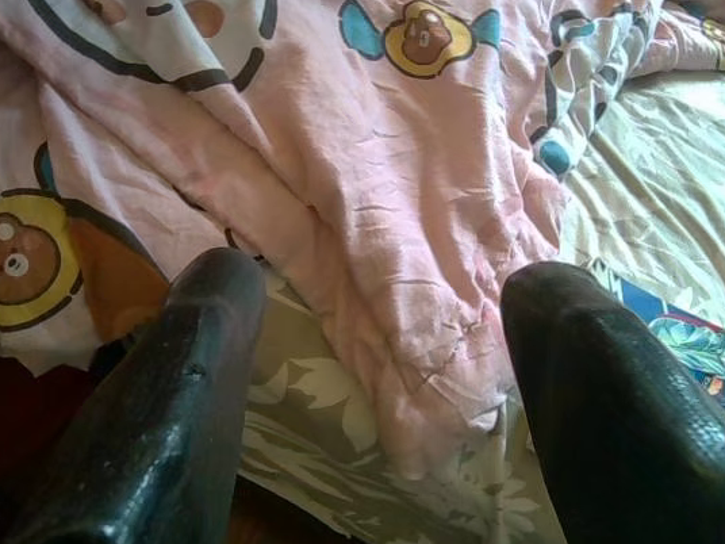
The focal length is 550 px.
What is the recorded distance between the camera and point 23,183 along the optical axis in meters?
0.300

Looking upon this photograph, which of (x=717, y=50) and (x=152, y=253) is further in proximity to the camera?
(x=717, y=50)

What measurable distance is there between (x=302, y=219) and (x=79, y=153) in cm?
13.3

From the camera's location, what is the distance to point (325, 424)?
36.3cm

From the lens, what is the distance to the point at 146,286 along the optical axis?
318 millimetres

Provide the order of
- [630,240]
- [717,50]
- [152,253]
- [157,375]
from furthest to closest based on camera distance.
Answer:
[717,50], [630,240], [152,253], [157,375]

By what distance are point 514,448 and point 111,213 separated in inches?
10.98

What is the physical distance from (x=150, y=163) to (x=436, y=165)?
0.599ft

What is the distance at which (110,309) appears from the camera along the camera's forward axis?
0.322 metres

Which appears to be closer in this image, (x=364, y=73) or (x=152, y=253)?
(x=152, y=253)

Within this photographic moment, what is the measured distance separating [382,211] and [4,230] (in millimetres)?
215

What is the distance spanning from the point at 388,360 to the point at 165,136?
190 mm

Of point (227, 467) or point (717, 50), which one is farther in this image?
point (717, 50)

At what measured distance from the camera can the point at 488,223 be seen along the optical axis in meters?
0.363

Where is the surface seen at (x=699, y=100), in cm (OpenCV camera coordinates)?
(35.2, -17.9, 57.5)

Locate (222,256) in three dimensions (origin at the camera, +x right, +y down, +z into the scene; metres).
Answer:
(-0.025, -0.003, 0.096)

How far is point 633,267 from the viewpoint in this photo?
436mm

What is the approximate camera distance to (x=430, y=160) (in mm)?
372

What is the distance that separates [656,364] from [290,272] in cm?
29.0

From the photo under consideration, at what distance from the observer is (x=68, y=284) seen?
307 millimetres

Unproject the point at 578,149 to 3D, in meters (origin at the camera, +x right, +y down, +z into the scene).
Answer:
(0.180, -0.103, 0.461)

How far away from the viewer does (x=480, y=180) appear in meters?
0.366

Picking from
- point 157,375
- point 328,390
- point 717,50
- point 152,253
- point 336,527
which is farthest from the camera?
point 717,50
